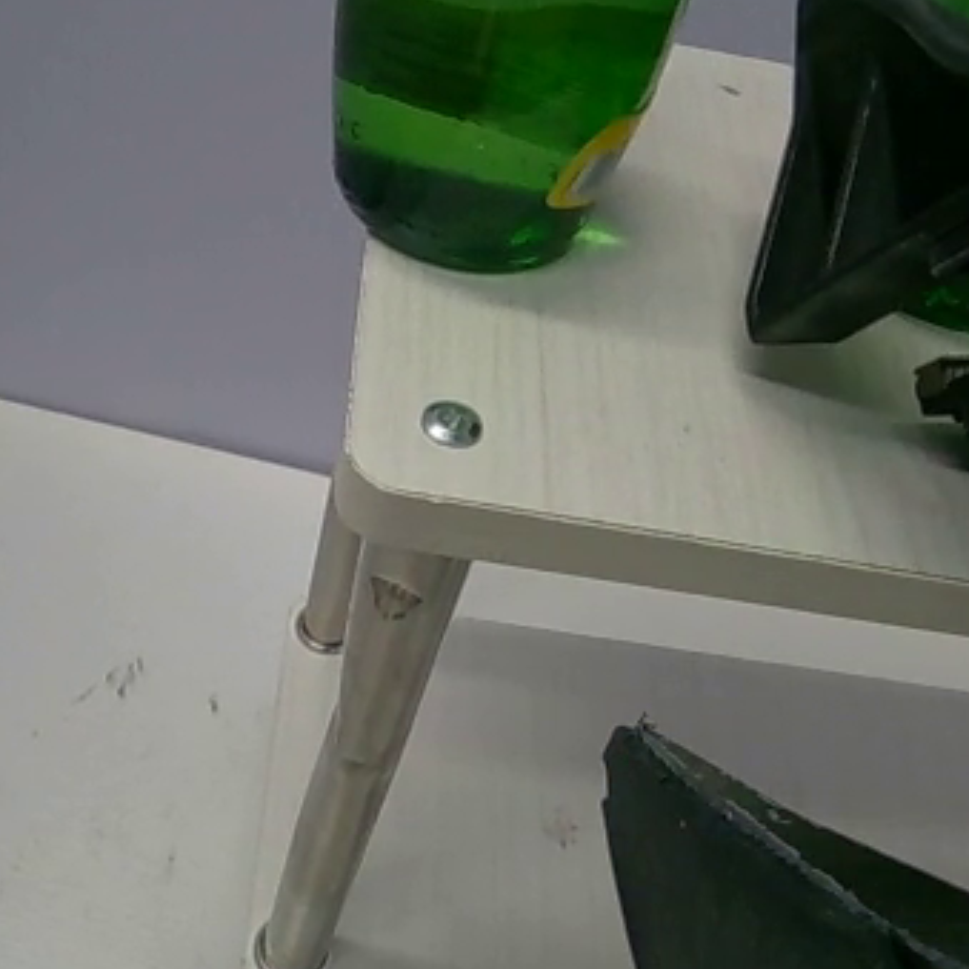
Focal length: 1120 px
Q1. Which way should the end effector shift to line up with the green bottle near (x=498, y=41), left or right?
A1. right

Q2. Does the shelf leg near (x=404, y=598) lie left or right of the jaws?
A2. right

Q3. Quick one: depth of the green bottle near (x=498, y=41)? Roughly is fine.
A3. 208 mm

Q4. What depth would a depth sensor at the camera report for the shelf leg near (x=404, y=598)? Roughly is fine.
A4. 240 mm

